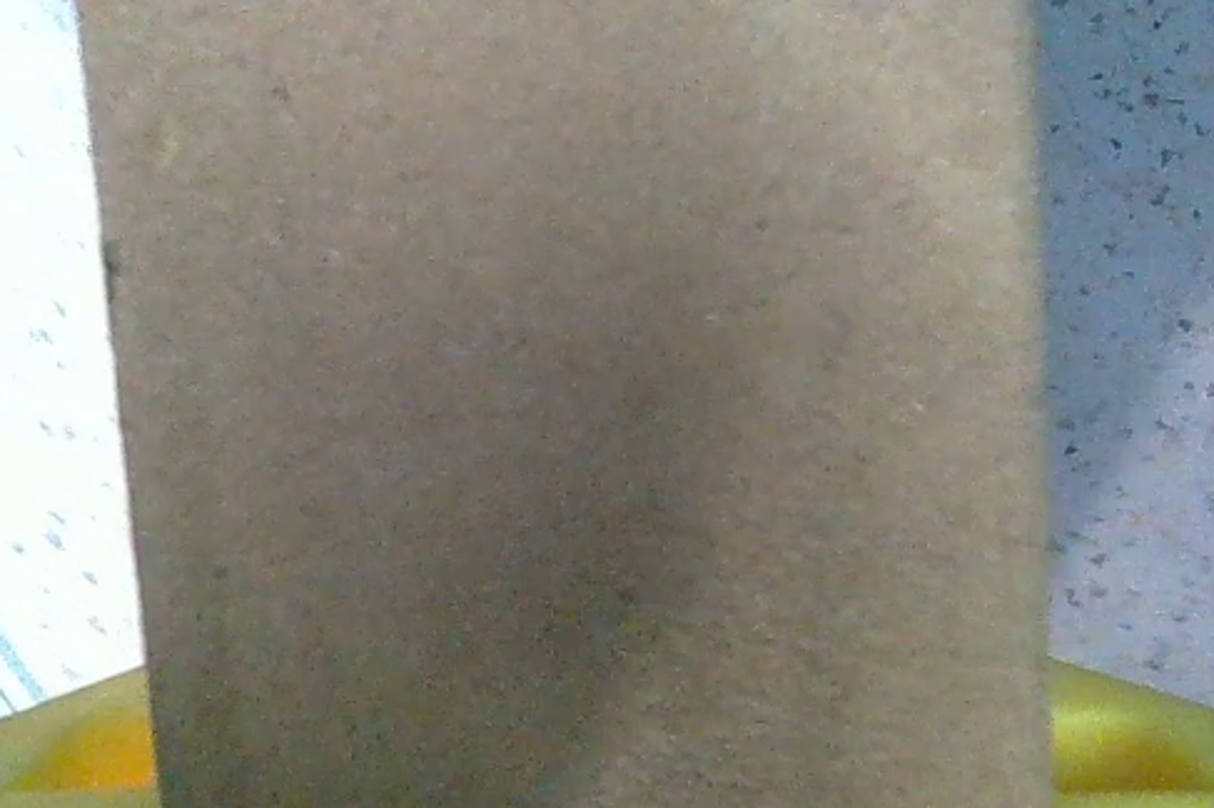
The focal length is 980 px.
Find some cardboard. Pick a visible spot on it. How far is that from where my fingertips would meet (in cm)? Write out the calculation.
Where the fingertips would meet: pixel (614, 664), depth ≈ 9.3 cm
Cardboard: pixel (559, 48), depth ≈ 5.0 cm
Ahead = object depth - fingertip depth = 5.0 - 9.3 = -4.3 cm
Right of the fingertips ≈ -0.3 cm
Down from the fingertips ≈ -4.8 cm
Straight-line distance = sqrt(ahead^2 + right^2 + down^2) = sqrt((-4.3)^2 + (-0.3)^2 + (-4.8)^2) = 6.5 cm
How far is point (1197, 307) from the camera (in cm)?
20.5
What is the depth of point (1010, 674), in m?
0.05
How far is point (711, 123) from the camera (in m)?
0.05
